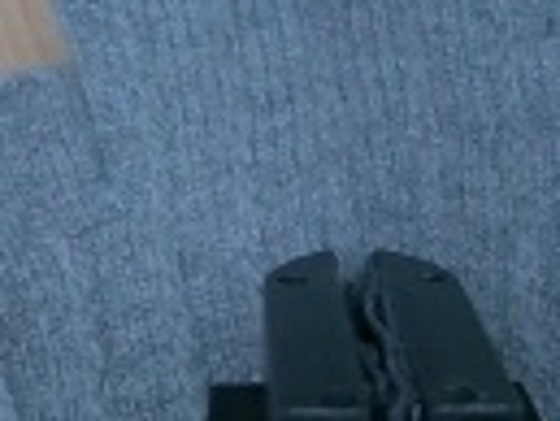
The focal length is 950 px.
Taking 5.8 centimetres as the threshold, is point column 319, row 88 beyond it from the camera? Yep.
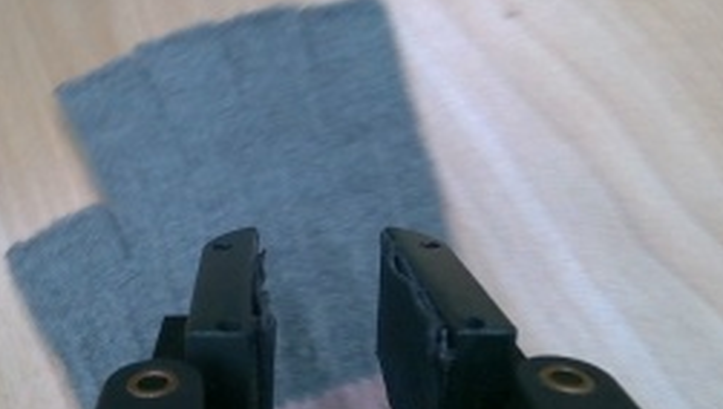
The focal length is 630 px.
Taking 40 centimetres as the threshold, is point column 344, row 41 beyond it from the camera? Nope.
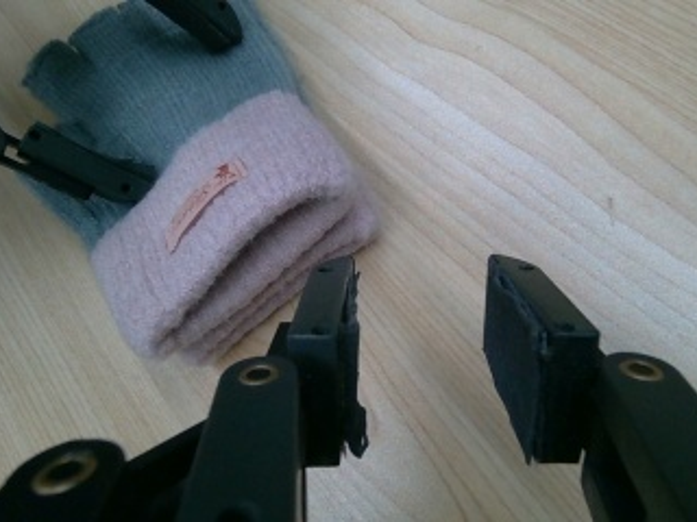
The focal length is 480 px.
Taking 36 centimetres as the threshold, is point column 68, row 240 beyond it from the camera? Nope.
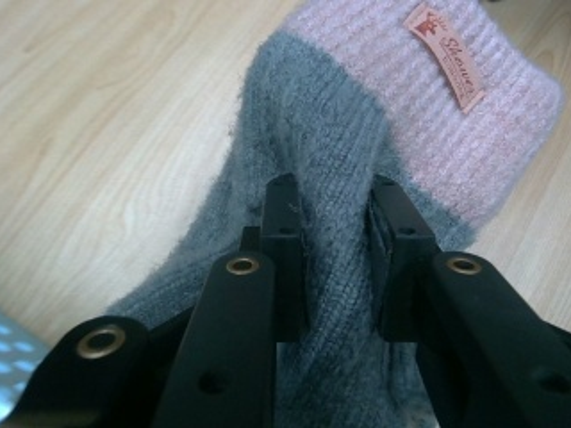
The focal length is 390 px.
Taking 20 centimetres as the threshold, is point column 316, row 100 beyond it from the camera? Nope.
